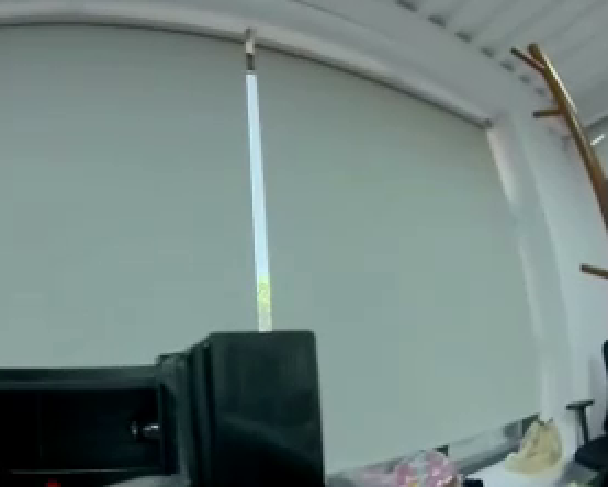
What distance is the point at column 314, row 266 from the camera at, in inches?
roughly 50.3 inches
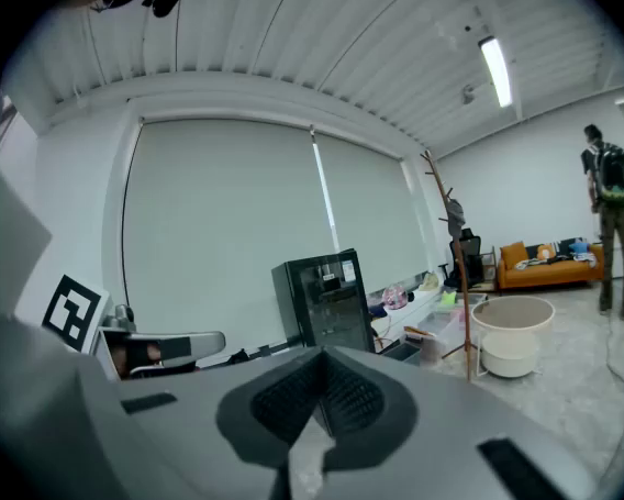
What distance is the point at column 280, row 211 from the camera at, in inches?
roughly 55.1 inches
